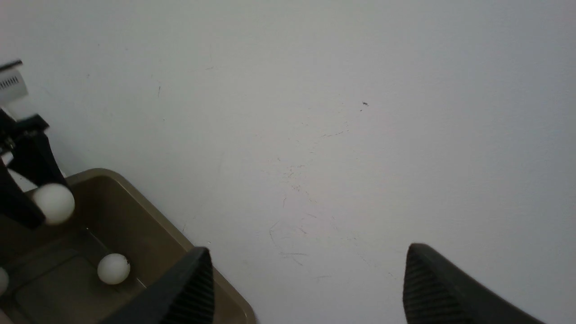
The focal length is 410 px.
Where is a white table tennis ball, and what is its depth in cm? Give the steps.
Position in the image: (114, 264)
Opposite edges: (113, 253), (113, 284)
Apparent span = 284 − 253 = 31 px
Real span ≈ 3.9 cm
Distance from the camera = focal length × real span / apparent span = 410 × 3.9 / 31 = 51.6 cm
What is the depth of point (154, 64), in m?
0.503
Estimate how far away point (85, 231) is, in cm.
58.0
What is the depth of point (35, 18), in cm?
56.2
